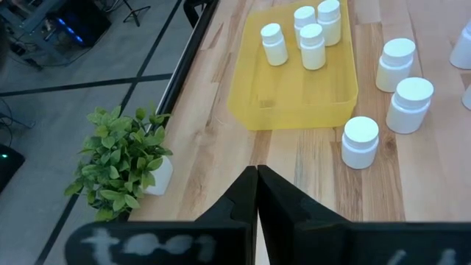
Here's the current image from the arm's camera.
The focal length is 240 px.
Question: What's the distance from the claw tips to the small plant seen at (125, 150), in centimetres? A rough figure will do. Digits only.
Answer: 27

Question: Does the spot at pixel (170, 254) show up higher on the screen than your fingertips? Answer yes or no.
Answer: no

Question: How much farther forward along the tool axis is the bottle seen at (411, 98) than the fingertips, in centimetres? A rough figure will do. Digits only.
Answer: 17

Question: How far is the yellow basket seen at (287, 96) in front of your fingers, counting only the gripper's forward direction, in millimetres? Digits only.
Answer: 325

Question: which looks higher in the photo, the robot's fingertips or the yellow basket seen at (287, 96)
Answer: the yellow basket seen at (287, 96)

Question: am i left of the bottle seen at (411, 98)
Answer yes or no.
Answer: yes

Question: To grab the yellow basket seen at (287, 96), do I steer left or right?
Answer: right

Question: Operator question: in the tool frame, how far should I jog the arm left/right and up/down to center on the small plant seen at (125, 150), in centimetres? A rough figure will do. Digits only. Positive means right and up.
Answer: [-16, -7]

